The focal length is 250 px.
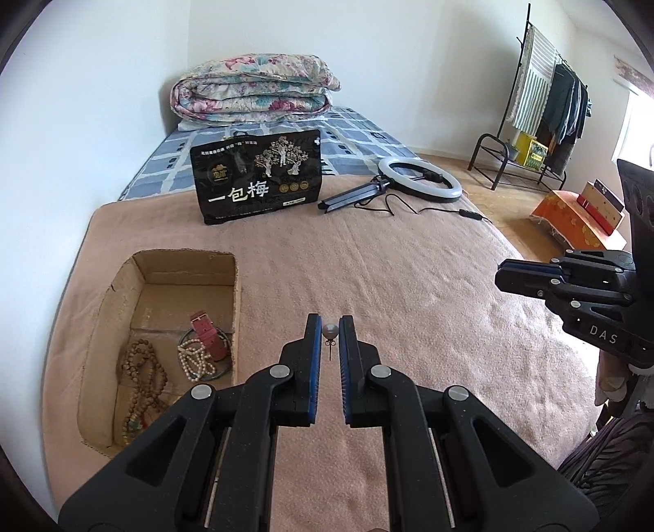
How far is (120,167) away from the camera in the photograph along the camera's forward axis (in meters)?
0.500

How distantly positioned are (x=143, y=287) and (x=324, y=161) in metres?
0.581

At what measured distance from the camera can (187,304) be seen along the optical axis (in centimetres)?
29.6

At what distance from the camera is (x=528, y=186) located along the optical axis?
191.4 cm

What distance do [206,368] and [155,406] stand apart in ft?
0.265

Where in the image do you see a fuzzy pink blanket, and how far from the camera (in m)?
[409,294], 0.363 m

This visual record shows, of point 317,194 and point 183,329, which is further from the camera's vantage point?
point 317,194

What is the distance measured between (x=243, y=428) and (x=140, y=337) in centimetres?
30.2

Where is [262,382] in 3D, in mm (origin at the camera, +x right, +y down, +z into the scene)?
(-20, 37, 67)

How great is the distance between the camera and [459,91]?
58.54 inches

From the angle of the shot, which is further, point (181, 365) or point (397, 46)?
point (397, 46)

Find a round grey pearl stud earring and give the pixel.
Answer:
(329, 330)

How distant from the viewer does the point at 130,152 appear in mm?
546

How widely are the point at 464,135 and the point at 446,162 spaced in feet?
1.150

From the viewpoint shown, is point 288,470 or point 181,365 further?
point 181,365

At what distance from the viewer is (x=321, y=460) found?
19.3cm

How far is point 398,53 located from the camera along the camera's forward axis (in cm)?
122.8

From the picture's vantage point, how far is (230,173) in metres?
0.391

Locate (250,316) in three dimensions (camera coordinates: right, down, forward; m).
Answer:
(-0.100, 0.075, 0.307)
